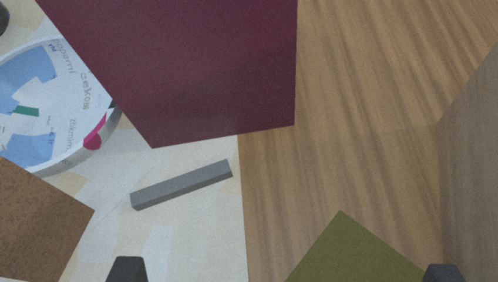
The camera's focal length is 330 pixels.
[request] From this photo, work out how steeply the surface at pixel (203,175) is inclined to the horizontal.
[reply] 0 deg.
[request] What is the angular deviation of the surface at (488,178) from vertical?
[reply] 0 deg.
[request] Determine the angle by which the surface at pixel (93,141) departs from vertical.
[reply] 7 deg.
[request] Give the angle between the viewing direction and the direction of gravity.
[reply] 29 deg.
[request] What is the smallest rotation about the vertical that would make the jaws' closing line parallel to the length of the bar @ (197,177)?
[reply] 20 deg.
